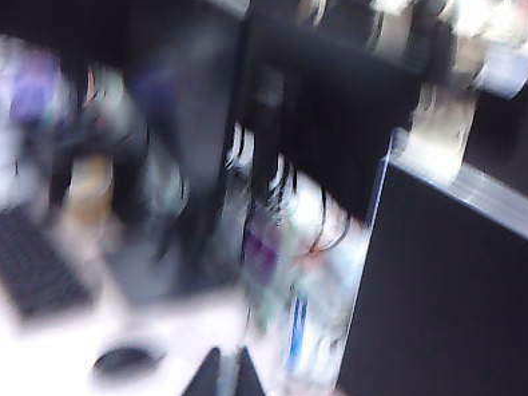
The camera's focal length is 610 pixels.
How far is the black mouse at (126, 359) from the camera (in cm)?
93.0
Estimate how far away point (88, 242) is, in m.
1.27
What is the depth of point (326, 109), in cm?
101.0
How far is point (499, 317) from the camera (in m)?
0.52
